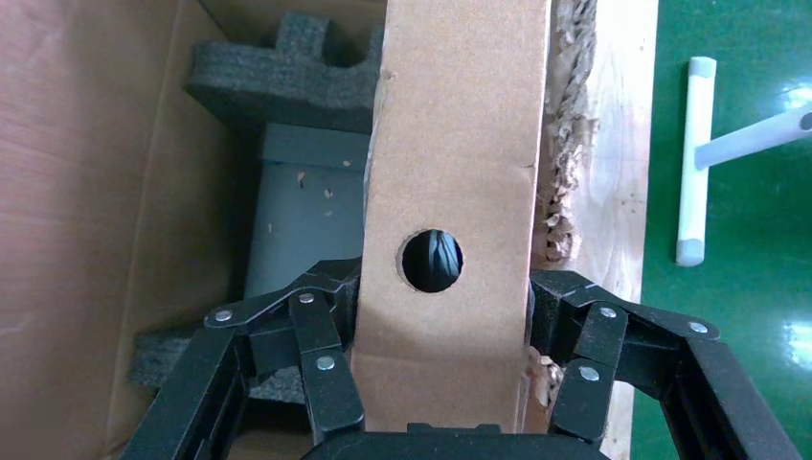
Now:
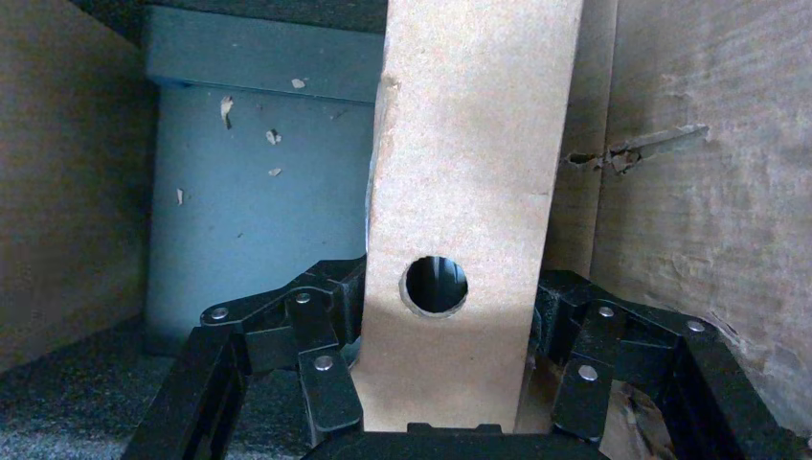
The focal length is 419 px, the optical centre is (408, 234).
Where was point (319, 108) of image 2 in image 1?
[355, 177]
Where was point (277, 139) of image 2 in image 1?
[330, 195]
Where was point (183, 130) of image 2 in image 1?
[274, 189]
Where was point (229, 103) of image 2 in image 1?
[302, 173]
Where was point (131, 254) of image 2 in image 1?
[229, 268]
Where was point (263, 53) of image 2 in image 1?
[326, 147]
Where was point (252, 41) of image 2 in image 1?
[320, 140]
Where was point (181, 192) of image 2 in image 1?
[270, 225]
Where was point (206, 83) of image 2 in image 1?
[293, 163]
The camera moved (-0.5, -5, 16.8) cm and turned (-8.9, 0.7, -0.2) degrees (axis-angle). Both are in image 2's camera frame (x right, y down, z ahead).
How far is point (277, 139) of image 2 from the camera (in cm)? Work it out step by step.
Same point in image 1: (330, 195)
Lens distortion: small
With the camera's turn undone = (330, 195) rotated by (8.9, -0.7, 0.2) degrees = (323, 127)
Parallax in x = 323 − 277 = 46 px
Pixels from centre = 323 − 408 = -85 px
Depth = (focal length × move right − pixels from centre × move ahead) / parallax = (419 × (-0.5) − (-85) × 16.8) / 46 = (-209.5 − (-1428)) / 46 = 1218.5 / 46 = 26.5 cm
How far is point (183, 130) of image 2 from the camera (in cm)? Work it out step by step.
Same point in image 1: (274, 189)
Lens distortion: small
With the camera's turn undone = (274, 189) rotated by (8.9, -0.7, 0.2) degrees = (265, 121)
Parallax in x = 265 − 183 = 82 px
Pixels from centre = 265 − 408 = -143 px
Depth = (focal length × move right − pixels from centre × move ahead) / parallax = (419 × (-0.5) − (-143) × 16.8) / 82 = (-209.5 − (-2402.4)) / 82 = 2192.9 / 82 = 26.7 cm
